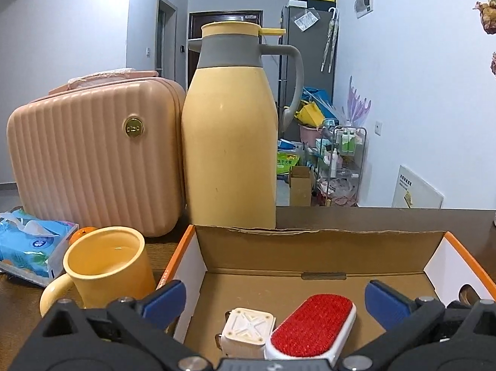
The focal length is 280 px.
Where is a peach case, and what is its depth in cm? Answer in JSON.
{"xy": [79, 170], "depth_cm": 32.7}
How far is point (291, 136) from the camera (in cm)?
292.2
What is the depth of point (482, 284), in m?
0.238
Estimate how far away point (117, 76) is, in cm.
34.5
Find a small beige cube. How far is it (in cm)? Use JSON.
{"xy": [247, 331], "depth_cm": 22.9}
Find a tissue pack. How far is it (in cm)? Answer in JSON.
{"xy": [42, 245], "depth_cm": 26.9}
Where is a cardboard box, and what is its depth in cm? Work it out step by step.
Location: (301, 177)
Opposite edges: (289, 186), (312, 186)
Span in the image = 312 - 289 = 23 px
True span ≈ 17.3 cm
Distance from the camera = focal length * true span / span in the image = 280 * 17.3 / 23 = 210.6 cm
